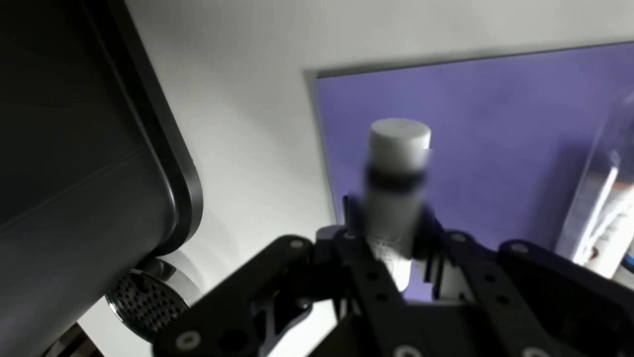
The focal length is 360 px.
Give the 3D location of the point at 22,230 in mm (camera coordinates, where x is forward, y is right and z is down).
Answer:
(175, -142, 24)

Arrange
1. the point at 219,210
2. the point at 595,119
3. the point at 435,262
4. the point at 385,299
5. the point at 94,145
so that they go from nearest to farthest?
1. the point at 385,299
2. the point at 435,262
3. the point at 595,119
4. the point at 94,145
5. the point at 219,210

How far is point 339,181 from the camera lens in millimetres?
217

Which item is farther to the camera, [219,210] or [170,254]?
[170,254]

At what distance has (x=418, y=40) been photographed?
0.556ft

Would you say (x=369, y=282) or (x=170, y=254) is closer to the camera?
(x=369, y=282)

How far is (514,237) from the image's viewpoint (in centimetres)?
19.9

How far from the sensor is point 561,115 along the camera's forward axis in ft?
0.536

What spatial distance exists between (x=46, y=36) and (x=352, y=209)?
0.184m

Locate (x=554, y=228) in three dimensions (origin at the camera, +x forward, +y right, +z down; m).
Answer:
(0.189, 0.122, 0.025)

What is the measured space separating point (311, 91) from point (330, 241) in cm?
9.7

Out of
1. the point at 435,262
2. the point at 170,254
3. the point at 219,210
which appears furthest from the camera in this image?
the point at 170,254

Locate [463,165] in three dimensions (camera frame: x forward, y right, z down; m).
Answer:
(0.188, 0.075, -0.008)

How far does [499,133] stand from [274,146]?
4.81 inches

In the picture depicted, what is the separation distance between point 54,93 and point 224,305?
0.563 feet

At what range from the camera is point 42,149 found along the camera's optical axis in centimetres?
18.6

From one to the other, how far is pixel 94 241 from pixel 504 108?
0.227 meters

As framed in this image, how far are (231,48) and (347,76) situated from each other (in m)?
0.067

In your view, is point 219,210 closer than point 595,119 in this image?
No

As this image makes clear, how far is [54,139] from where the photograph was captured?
0.625 ft

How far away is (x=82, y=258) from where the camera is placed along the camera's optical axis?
20.1 cm

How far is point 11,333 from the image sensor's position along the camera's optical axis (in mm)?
174

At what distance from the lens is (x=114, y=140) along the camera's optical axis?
0.710 ft
